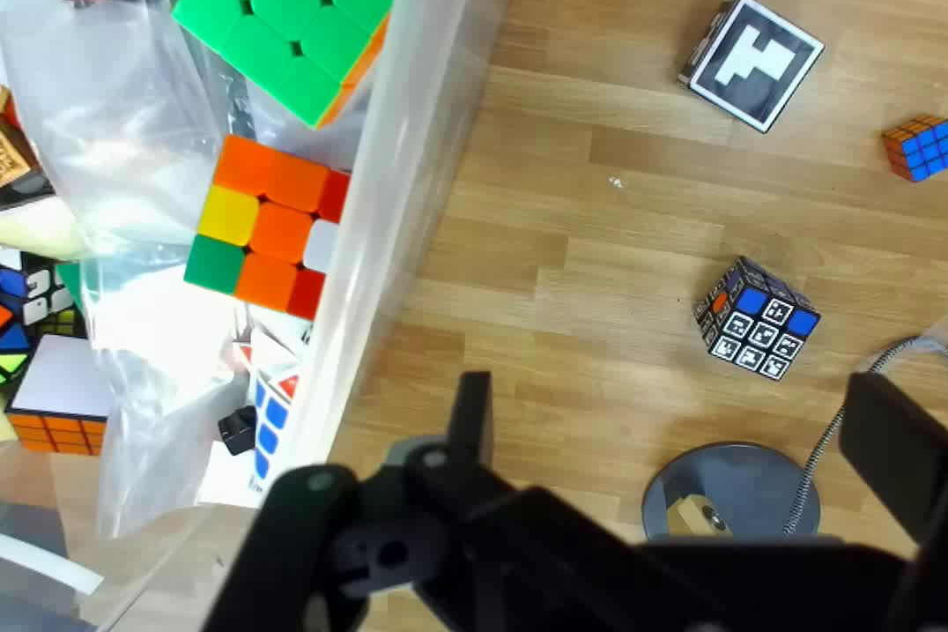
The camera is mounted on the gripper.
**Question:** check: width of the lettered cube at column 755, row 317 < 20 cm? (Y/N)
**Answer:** Y

